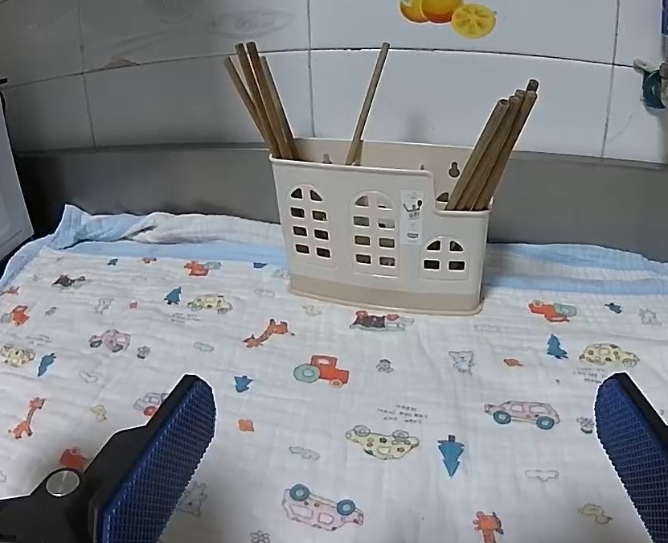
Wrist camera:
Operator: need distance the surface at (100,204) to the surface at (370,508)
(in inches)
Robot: 21.9
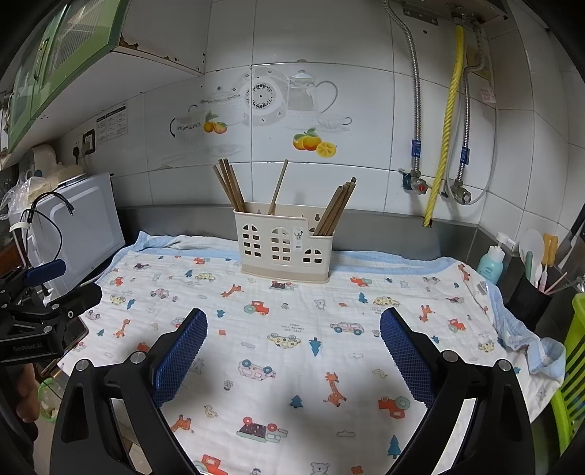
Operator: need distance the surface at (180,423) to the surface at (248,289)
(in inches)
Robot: 11.4
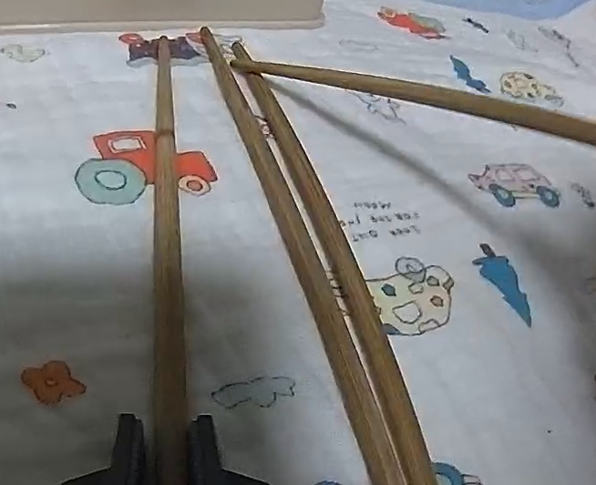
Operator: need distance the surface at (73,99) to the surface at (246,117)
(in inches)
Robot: 2.5
